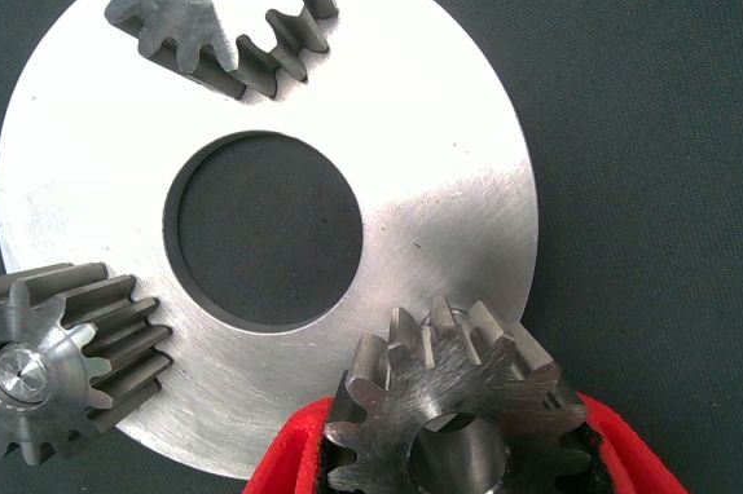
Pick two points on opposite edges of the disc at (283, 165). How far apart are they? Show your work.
Real size ≈ 10.5 cm
Endpoints: (110, 267), (479, 51)
Size in the image = √((479 − 110)² + (267 − 51)²) = 428 px
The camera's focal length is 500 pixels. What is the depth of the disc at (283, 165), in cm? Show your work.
Distance from the camera = focal length × real size ÷ size in the image = 500 × 10.5 ÷ 428 = 12.3 cm
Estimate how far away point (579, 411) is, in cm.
7.4
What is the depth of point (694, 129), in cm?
12.2
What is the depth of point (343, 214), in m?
0.126
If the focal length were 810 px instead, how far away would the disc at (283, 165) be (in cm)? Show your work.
Distance from the camera = focal length × real size ÷ size in the image = 810 × 10.5 ÷ 428 = 19.9 cm
